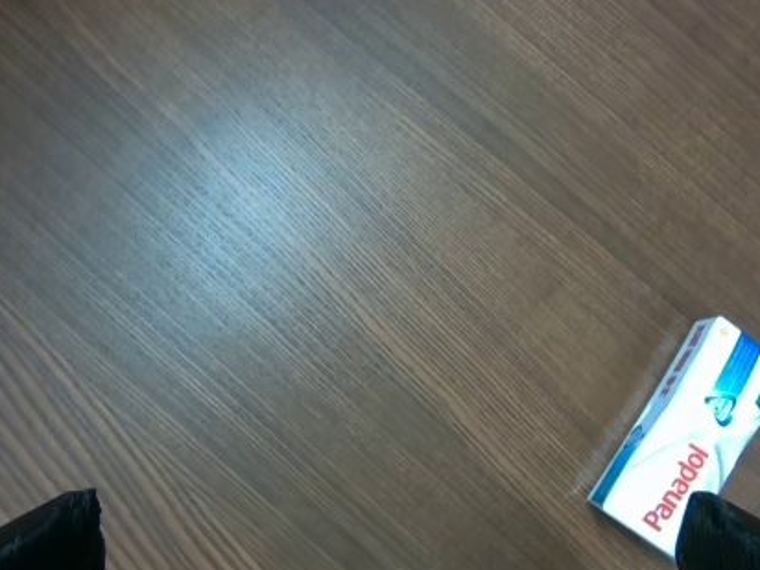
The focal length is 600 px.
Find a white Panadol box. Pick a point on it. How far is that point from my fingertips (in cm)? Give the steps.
Where the fingertips would meet: pixel (387, 522), depth ≈ 9.5 cm
White Panadol box: pixel (727, 377), depth ≈ 30.9 cm
Ahead = object depth - fingertip depth = 30.9 - 9.5 = 21.4 cm
Right of the fingertips ≈ 17.5 cm
Down from the fingertips ≈ 0.1 cm
Distance = √(ahead² + right² + down²) = √(21.4² + 17.5² + 0.1²) = 27.6 cm
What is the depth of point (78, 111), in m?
0.331
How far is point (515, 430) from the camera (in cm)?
32.5
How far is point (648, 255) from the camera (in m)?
0.346
